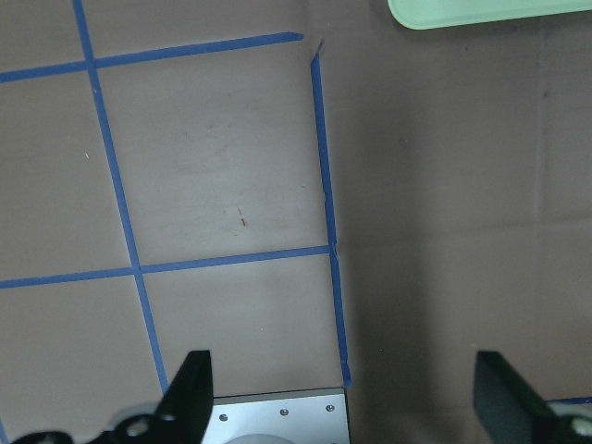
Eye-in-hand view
**From the camera, how far is the surface at <180, 54>?
[A] 259mm
[B] 458mm**
B

**From the camera, how far is the surface at <500, 18>?
[A] 444mm
[B] 224mm
[C] 878mm
[D] 113mm**
A

**From the camera, how far is the surface at <279, 345>?
[A] 1214mm
[B] 555mm**
B

**From the camera, how far is the surface at <516, 262>?
[A] 1057mm
[B] 519mm
[C] 4389mm
[D] 2154mm**
B

**From the camera, how far is the surface at <23, 412>?
[A] 398mm
[B] 592mm**
B

**From the camera, how far is the surface at <205, 194>?
[A] 501mm
[B] 254mm
[C] 989mm**
A

**Camera distance of the surface at <265, 251>?
[A] 1056mm
[B] 520mm**
B

**What's the straight distance from the surface at <500, 18> over to the surface at <516, 262>?
[A] 448mm
[B] 103mm
[C] 168mm
[D] 274mm**
D

